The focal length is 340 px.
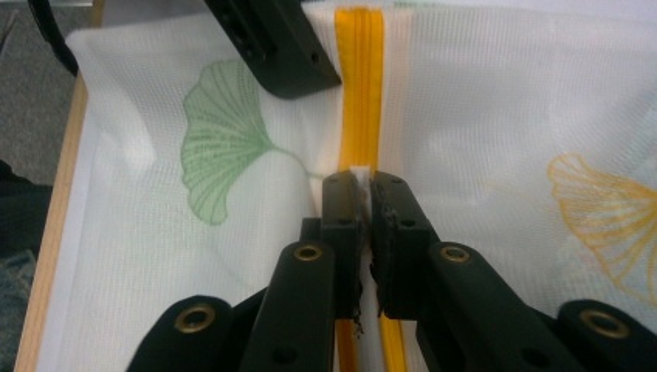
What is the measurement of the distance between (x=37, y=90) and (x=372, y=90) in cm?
109.7

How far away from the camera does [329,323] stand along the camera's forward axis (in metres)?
0.056

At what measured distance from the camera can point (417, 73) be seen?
108mm

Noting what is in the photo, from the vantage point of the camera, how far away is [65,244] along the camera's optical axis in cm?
13.0

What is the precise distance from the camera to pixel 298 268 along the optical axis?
0.066 meters

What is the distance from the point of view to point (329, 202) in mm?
83

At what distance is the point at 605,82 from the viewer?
122 millimetres

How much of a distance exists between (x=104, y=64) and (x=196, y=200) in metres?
0.063

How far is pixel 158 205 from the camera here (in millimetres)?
103

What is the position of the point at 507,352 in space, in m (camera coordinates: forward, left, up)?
(0.047, -0.025, -0.024)

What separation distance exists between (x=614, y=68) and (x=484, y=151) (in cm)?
6.4

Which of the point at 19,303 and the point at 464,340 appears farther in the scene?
the point at 19,303

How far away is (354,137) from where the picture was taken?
9.9 cm

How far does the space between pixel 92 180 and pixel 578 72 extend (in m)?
0.190

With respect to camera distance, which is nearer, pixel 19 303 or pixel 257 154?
pixel 257 154

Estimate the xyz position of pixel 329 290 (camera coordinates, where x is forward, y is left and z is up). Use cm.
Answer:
(6.2, 0.0, -1.9)

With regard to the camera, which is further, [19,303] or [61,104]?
[61,104]

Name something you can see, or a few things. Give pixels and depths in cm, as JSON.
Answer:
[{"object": "orange zipper strip", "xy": [360, 86], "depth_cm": 11.1}]
